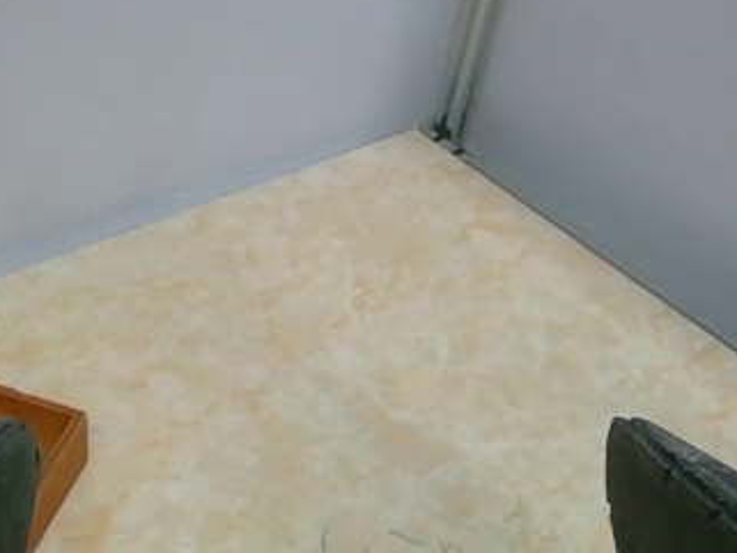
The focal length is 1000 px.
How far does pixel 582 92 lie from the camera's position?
3.231ft

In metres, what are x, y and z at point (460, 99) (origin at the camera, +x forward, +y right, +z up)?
(1.087, 0.096, 0.190)

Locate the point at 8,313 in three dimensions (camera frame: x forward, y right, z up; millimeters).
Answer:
(750, -279, -29)

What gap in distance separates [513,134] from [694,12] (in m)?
0.24

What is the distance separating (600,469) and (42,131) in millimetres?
489

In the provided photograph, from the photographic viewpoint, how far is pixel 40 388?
0.70 meters

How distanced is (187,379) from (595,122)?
1.616 feet

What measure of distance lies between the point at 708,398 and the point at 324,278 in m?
0.33

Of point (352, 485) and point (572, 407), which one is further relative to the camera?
point (572, 407)

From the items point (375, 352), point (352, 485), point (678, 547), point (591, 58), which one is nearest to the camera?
point (678, 547)

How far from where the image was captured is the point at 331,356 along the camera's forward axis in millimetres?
776

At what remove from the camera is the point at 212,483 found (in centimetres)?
66.0

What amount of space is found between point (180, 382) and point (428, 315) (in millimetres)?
221

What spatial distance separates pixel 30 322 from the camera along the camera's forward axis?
0.74 m

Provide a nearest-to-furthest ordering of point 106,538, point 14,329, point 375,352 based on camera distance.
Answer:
point 106,538
point 14,329
point 375,352

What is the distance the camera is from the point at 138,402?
70.4 centimetres

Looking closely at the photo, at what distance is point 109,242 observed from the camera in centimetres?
83.6

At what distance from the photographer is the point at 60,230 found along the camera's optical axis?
0.82 meters

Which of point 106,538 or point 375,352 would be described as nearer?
point 106,538

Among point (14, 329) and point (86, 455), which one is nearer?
point (86, 455)

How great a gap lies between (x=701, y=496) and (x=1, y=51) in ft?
2.21

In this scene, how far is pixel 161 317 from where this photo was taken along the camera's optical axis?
77.7 centimetres

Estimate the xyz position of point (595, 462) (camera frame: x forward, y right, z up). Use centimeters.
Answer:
(73.8, 16.6, -13.8)
